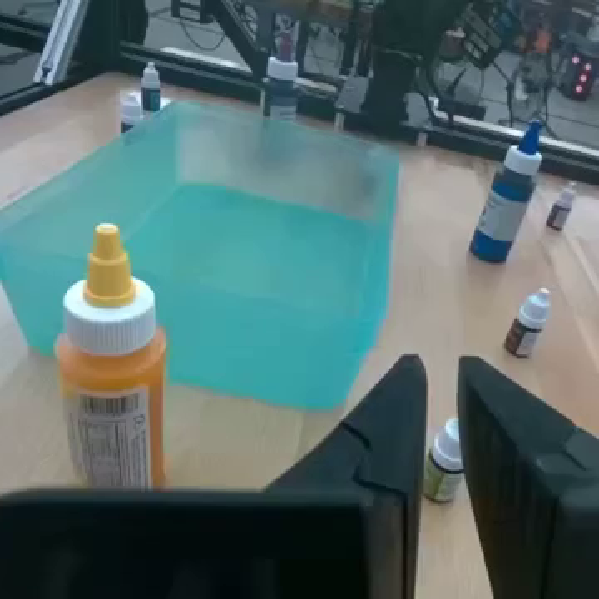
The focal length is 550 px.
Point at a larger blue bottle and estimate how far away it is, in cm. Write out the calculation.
Location: (513, 182)
Edges: (484, 260), (537, 121)
Span in the image = sqrt((537 - 484)^2 + (260 - 121)^2) = 149 px
Actual span ≈ 12.1 cm
Depth = focal length * actual span / span in the image = 550 * 12.1 / 149 = 44.7 cm
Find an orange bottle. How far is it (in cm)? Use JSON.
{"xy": [110, 348], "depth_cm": 16.6}
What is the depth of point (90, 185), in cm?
32.3
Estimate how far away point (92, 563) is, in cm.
3.7
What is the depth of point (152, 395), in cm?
18.5
